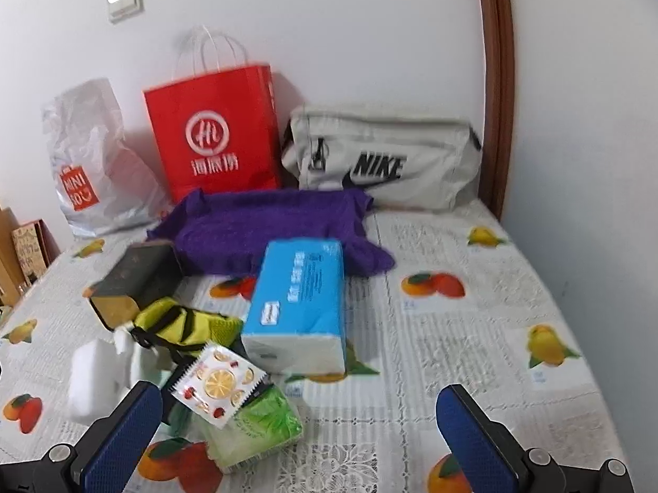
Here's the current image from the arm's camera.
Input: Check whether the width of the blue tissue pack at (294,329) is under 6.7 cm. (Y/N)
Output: N.
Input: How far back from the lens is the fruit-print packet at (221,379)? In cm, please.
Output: Roughly 26.6 cm.
